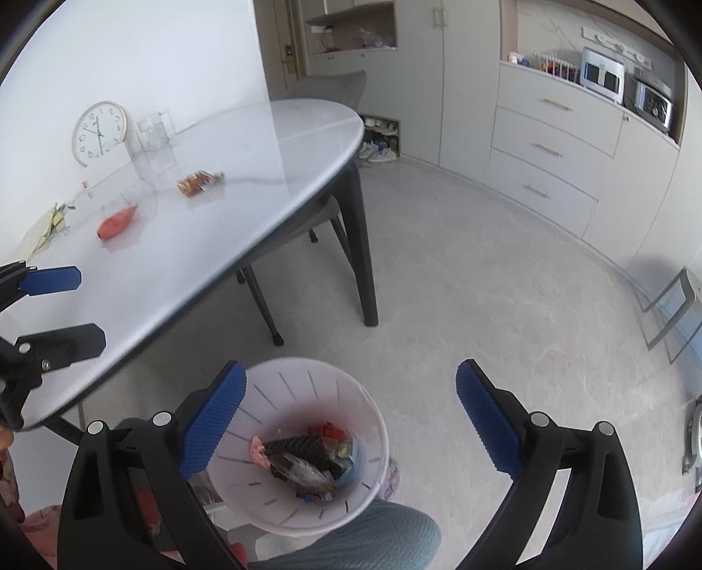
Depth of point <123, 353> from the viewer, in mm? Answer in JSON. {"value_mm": 147}
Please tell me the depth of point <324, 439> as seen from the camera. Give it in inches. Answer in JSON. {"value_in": 16.9}
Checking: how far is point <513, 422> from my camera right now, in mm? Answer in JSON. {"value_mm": 64}
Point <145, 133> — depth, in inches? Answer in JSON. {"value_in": 21.5}
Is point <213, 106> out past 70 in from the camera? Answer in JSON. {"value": false}
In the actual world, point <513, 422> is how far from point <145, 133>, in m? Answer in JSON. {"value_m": 0.982}
